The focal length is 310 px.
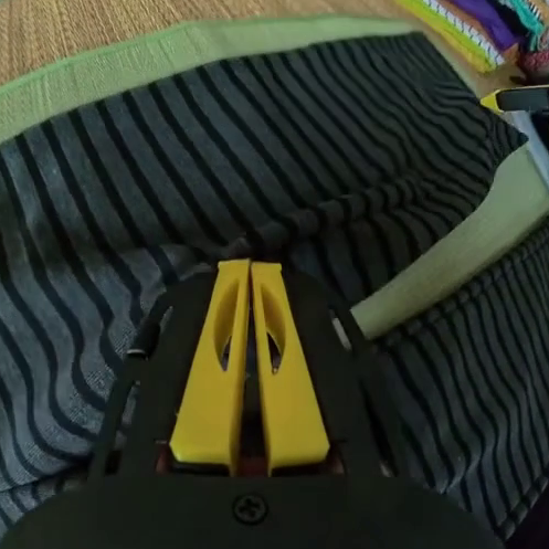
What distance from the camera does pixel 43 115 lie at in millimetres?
232

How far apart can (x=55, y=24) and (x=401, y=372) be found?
1.860 ft

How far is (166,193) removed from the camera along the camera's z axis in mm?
234

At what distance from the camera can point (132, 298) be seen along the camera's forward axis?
0.201 m

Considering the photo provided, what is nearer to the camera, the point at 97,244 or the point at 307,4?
the point at 97,244

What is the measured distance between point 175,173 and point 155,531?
0.807 feet

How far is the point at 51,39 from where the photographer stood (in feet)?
0.844

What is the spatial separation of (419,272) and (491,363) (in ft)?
0.415

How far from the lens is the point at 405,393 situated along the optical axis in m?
0.227

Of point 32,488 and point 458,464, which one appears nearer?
point 32,488

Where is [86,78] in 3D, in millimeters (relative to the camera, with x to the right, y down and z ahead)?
(-197, -212, 255)

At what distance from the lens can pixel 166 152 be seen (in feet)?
0.800

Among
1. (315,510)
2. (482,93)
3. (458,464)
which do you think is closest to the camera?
(315,510)

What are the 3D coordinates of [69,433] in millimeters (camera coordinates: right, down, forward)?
(-134, 106, 161)

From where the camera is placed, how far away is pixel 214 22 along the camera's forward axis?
321mm

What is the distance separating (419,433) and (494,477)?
13.7 centimetres

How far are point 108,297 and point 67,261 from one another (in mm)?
44

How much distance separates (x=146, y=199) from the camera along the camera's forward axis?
22.8cm

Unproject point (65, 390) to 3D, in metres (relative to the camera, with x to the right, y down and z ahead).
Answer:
(-0.140, 0.079, 0.172)

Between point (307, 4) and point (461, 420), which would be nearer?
point (461, 420)

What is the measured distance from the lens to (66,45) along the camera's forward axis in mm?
261

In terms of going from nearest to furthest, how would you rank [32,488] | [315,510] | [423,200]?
[315,510] < [32,488] < [423,200]

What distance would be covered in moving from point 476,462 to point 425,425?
84 millimetres
